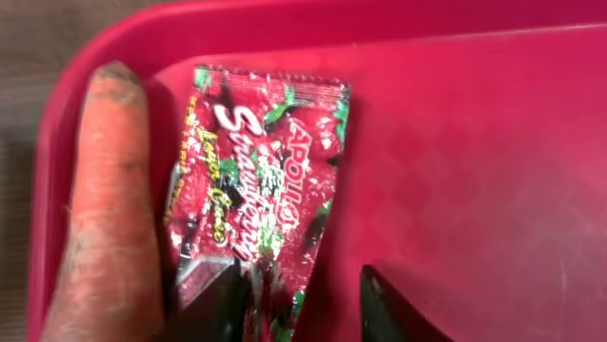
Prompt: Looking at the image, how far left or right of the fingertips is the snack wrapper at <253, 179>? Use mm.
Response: 16 mm to the left

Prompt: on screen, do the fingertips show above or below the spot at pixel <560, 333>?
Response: Above

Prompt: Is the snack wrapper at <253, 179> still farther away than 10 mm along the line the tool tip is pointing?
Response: Yes

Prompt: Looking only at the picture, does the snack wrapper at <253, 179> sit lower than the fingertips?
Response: No

